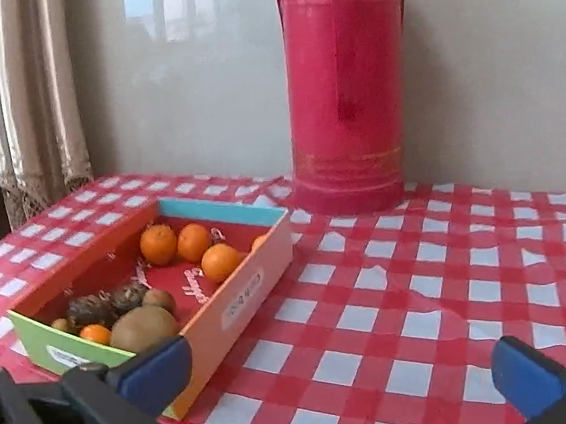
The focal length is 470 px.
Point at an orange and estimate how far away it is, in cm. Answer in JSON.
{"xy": [159, 244], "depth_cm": 46.0}
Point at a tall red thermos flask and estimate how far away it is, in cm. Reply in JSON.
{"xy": [339, 0], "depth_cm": 43.1}
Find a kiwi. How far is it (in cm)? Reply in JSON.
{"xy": [145, 326], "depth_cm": 32.0}
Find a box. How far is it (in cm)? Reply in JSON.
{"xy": [214, 315], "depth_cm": 32.5}
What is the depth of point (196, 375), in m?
0.304
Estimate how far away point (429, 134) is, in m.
0.659
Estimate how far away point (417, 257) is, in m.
0.479
